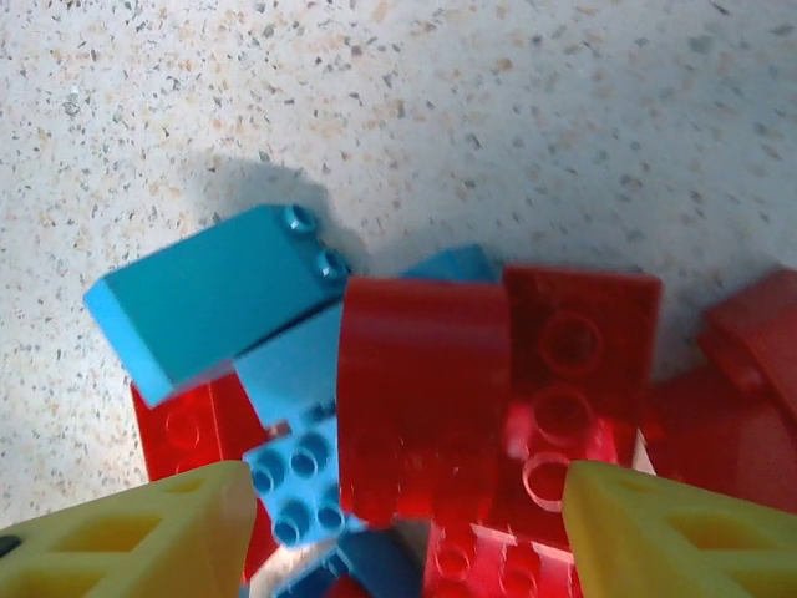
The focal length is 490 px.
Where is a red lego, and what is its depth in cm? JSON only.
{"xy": [425, 343], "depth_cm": 9.0}
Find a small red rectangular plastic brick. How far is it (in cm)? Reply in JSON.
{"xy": [582, 324], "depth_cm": 10.2}
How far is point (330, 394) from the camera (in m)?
0.116
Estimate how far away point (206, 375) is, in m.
0.121
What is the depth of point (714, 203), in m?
0.110
